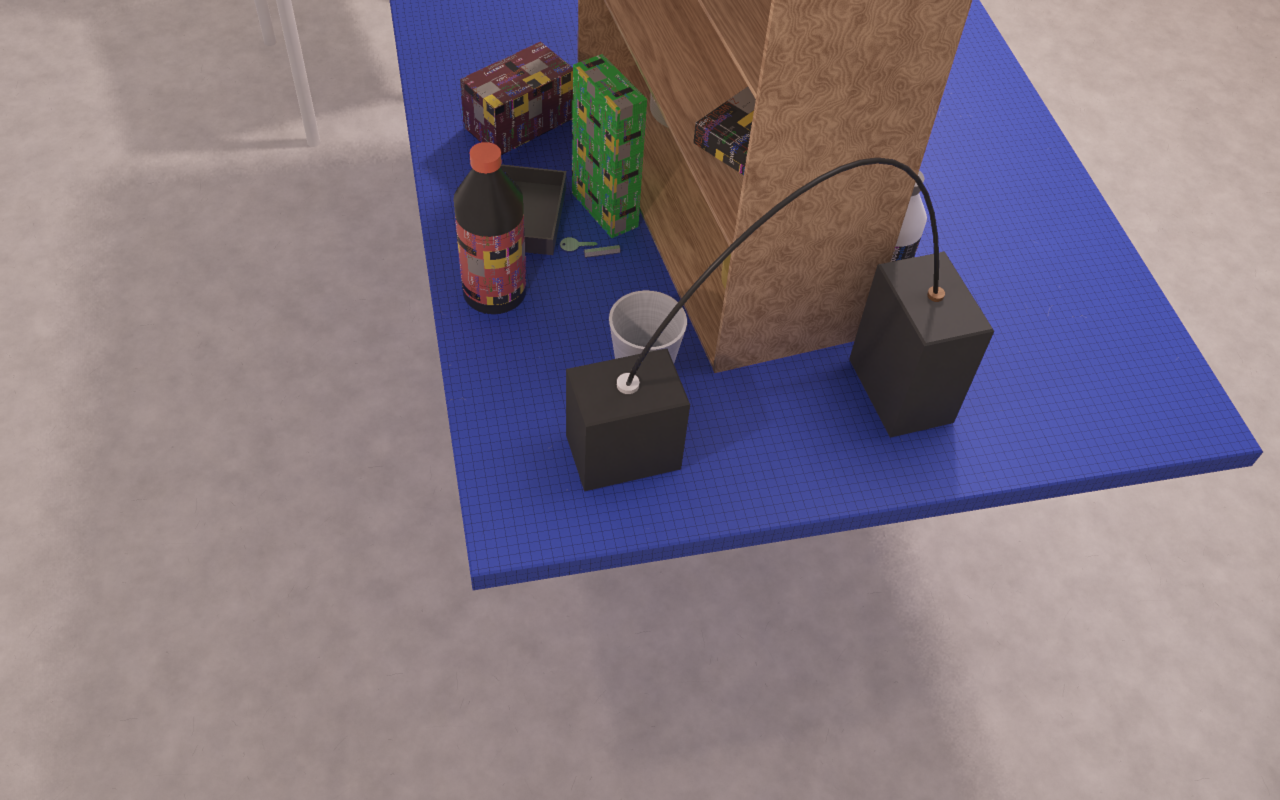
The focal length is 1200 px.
Depth estimate for the bottle seen at column 490, row 234, please. Measure in metres.
Answer: 1.20 m.
Depth estimate for the box seen at column 518, row 97, please. Measure in metres.
Answer: 1.40 m.
Depth estimate for the key seen at column 574, row 244, please. Measure in metres.
Answer: 1.36 m.
Depth estimate for pixel column 1277, row 370, please. Measure in metres.
Answer: 2.36 m.
